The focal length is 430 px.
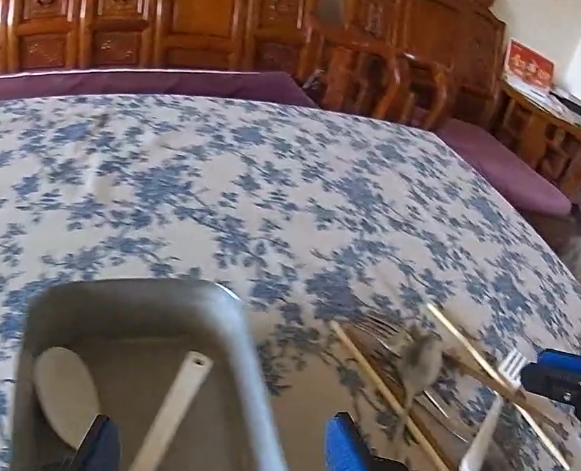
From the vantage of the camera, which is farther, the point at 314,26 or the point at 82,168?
the point at 314,26

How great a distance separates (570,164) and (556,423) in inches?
51.03

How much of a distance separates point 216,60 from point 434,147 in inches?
30.04

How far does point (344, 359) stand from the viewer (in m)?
0.299

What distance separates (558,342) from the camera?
0.395m

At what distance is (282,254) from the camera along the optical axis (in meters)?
0.379

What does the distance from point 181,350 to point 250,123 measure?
0.427 metres

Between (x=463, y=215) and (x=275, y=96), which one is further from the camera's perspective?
(x=275, y=96)

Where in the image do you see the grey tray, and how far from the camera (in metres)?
(268, 453), 0.186 metres

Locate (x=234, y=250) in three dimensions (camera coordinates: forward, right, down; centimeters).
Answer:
(36.6, -4.8, 1.3)

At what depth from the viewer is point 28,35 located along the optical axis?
3.301 ft

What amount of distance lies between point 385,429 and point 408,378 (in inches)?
1.70

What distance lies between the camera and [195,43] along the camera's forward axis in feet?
3.920

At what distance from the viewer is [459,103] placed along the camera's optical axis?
1.540 meters

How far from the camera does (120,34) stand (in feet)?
3.643

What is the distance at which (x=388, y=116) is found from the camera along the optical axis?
0.898 m

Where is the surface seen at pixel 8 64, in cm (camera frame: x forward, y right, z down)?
(101.4, -79.5, -55.9)
